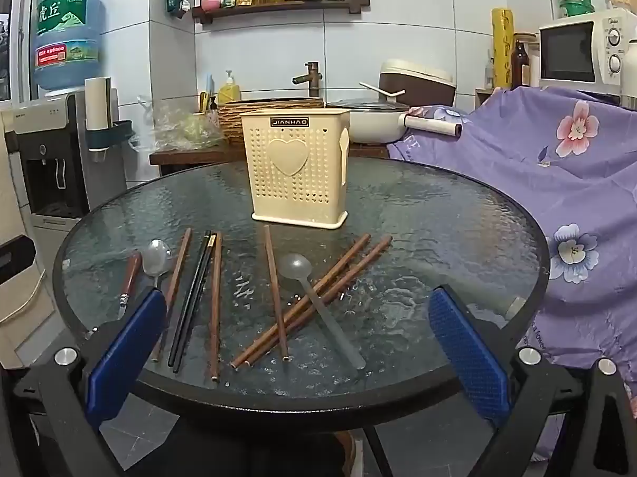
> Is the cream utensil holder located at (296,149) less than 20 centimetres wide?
Yep.
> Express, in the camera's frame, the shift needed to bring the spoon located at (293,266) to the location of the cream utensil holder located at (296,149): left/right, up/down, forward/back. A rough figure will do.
Right 0 centimetres / up 13 centimetres / forward 9 centimetres.
